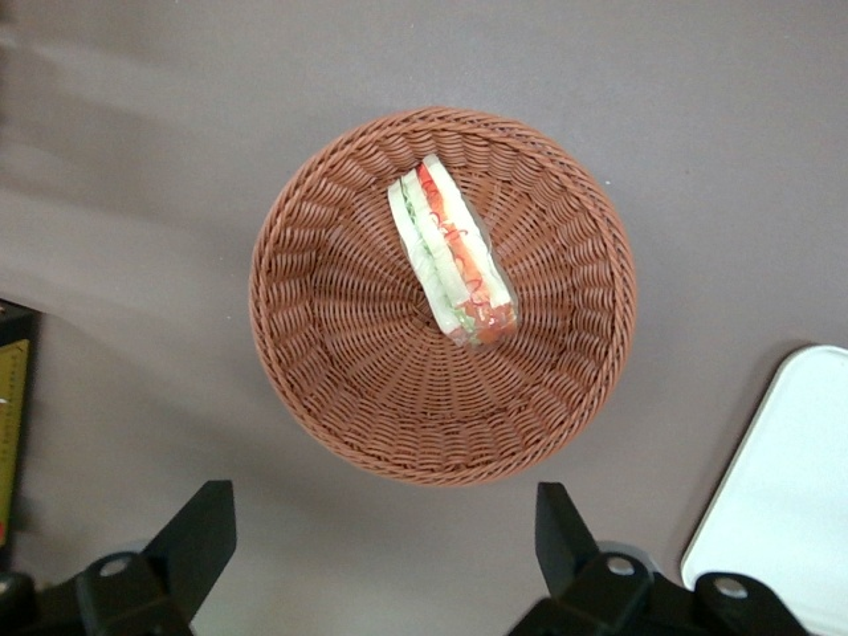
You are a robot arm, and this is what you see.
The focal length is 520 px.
### Please estimate how far the cream tray at pixel (789, 490) lies from the round reddish-brown wicker basket at pixel (306, 359).
0.448 meters

### The round reddish-brown wicker basket: how wide?
0.290 meters

### I'd like the distance from the camera to the cream tray.
0.464 meters

### the depth at the round reddish-brown wicker basket?
0.435 meters

